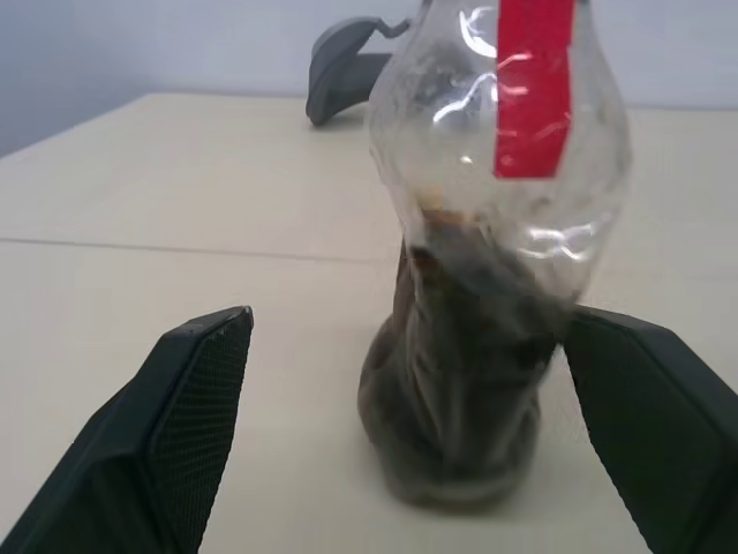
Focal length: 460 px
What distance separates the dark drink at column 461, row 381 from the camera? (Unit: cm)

9.0 cm

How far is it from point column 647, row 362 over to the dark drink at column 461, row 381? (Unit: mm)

33 mm

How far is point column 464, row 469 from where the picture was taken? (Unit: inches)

4.2 in

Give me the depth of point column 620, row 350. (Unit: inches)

3.0 in

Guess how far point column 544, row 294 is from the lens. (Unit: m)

0.082 m

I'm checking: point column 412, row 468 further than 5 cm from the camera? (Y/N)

Y

